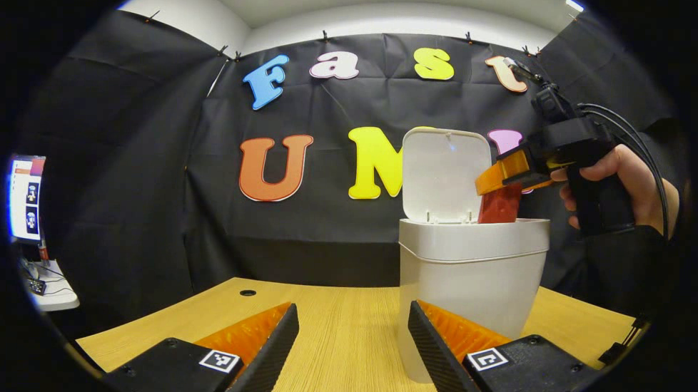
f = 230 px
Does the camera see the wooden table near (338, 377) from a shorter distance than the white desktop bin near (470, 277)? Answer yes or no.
no

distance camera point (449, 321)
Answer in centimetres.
10.8

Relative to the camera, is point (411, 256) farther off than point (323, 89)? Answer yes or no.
no

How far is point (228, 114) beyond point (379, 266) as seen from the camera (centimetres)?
13.6

